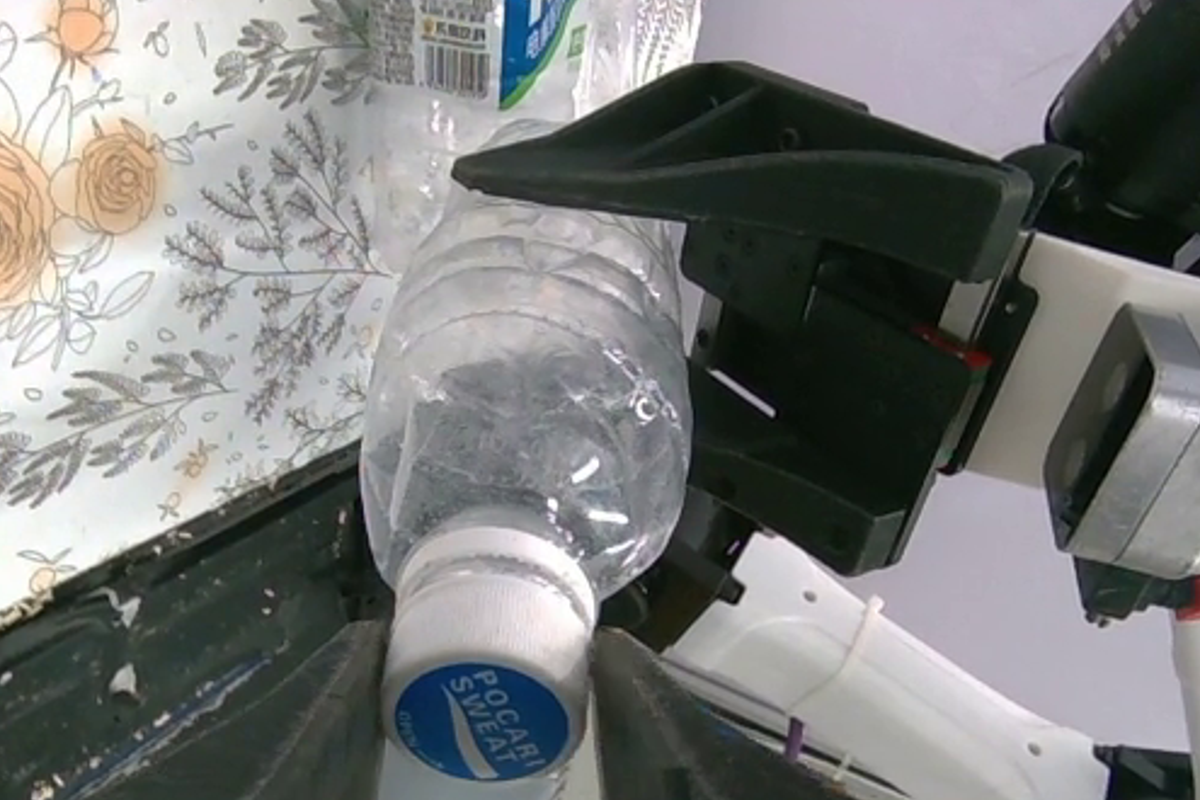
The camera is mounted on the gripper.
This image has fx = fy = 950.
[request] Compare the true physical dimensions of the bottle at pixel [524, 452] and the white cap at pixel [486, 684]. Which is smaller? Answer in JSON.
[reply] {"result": "white cap"}
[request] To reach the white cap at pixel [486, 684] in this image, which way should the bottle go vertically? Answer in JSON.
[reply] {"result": "down"}
